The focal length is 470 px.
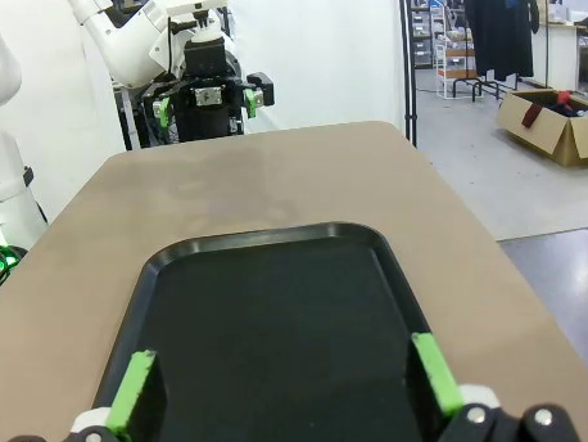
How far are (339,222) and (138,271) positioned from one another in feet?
0.746

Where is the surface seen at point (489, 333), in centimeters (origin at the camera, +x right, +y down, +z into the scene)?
(15.5, 8.7, 34.0)

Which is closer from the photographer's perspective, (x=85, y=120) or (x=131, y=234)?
(x=131, y=234)

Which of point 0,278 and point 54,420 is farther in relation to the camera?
point 0,278

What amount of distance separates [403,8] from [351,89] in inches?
19.44

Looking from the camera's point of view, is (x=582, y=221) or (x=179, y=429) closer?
(x=179, y=429)

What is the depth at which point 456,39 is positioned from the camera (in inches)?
172.28

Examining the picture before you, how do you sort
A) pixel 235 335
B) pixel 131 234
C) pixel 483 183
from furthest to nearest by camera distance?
pixel 483 183 > pixel 131 234 > pixel 235 335

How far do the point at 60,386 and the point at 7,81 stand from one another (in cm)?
62.4

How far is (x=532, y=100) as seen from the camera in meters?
3.455

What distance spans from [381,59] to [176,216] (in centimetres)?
190.2

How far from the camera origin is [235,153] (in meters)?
0.809

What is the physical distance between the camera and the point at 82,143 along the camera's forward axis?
1685mm

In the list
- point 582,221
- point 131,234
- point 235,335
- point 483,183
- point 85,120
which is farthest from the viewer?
point 483,183

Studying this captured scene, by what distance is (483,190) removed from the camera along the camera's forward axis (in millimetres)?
2675

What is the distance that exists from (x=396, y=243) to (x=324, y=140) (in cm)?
37.3

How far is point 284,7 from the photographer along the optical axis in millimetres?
2113

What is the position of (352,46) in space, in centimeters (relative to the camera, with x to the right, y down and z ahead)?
(30.2, -85.2, 219.6)

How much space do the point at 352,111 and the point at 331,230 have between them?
196.0 centimetres

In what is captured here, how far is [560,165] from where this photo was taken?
2.896 m

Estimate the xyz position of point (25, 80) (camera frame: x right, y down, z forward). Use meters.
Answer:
(-1.016, -0.539, 1.523)

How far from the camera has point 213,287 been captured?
44.4 centimetres

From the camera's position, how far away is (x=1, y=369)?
1.171 feet
